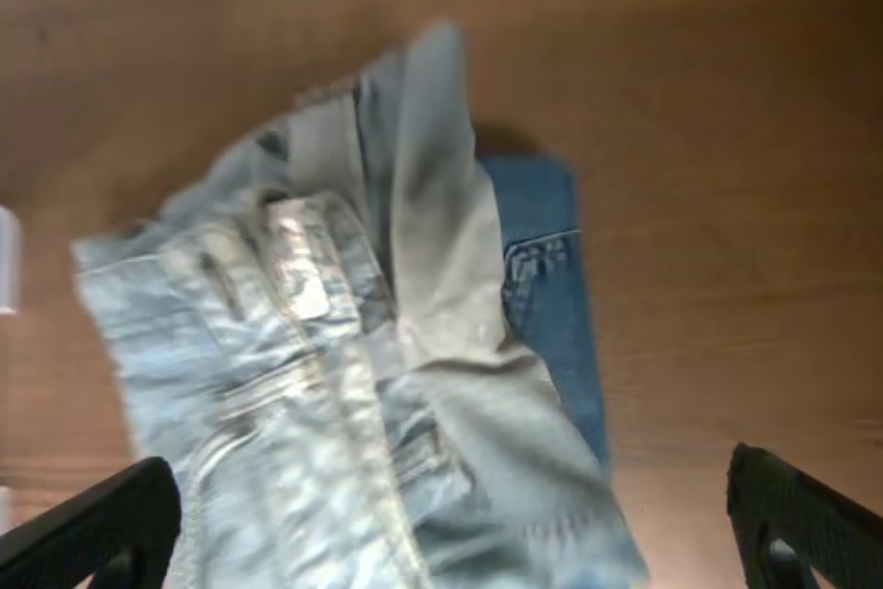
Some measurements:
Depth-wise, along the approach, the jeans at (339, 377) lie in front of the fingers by 113 mm.
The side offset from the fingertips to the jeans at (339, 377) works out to 38 mm to the left.
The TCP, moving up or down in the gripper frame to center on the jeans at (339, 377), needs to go 52 mm down.
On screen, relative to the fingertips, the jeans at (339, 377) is higher.
